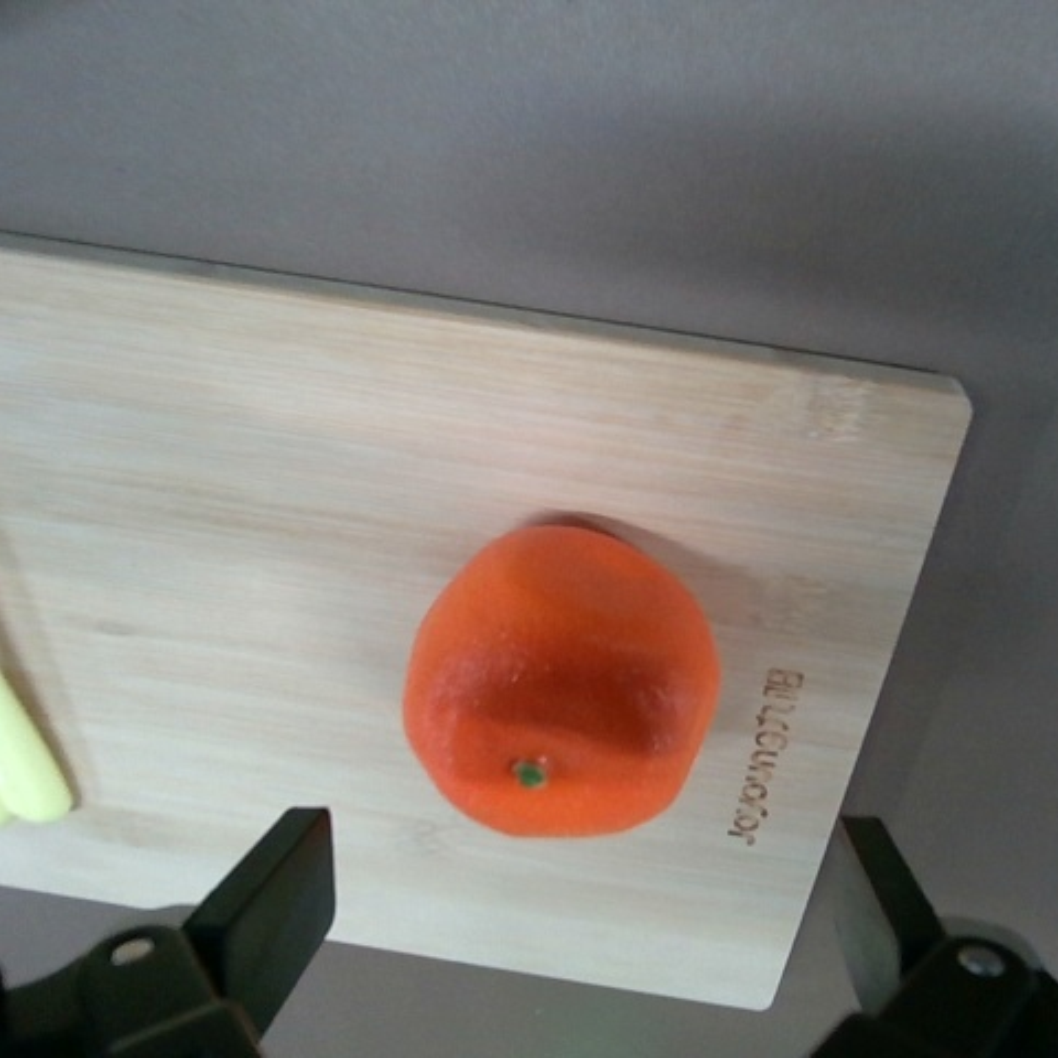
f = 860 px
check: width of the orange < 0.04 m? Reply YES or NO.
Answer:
NO
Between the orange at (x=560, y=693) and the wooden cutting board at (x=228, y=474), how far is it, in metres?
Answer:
0.112
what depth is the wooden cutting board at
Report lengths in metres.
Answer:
0.222
